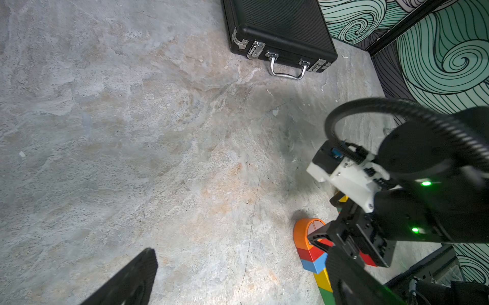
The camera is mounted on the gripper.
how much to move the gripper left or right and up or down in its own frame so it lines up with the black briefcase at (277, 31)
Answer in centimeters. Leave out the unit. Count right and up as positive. (8.0, 14.8)
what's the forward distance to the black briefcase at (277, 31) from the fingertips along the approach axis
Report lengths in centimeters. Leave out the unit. 39.4
